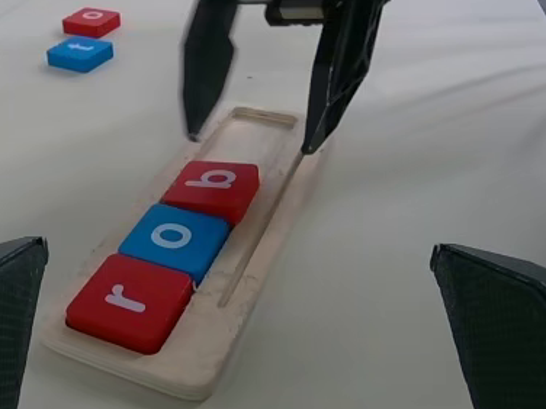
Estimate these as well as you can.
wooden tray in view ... Yes
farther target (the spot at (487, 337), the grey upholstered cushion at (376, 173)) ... No grey upholstered cushion in view
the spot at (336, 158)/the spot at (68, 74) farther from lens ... The spot at (68, 74)
